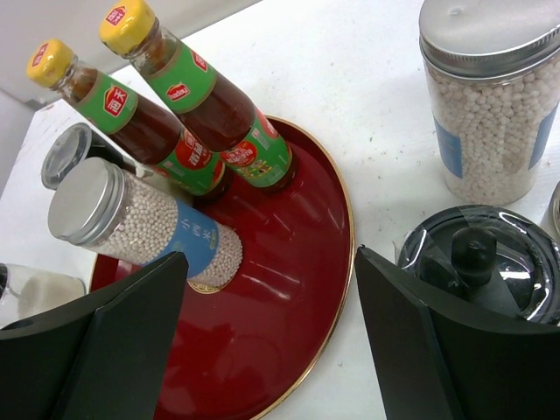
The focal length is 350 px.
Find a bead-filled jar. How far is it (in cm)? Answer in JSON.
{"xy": [103, 210], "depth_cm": 20.5}
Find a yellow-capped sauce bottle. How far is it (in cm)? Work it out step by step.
Pixel: (208, 104)
Endpoints: (179, 116), (221, 74)
Size in the image = √((221 − 179)² + (116 − 74)²) = 59 px
Real size ≈ 4.1 cm
Distance = focal length × real size / size in the image = 350 × 4.1 / 59 = 24.3 cm
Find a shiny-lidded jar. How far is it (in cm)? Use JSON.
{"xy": [491, 54], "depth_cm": 12.8}
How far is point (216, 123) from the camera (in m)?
0.245
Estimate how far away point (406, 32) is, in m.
0.337
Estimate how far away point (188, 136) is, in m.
0.310
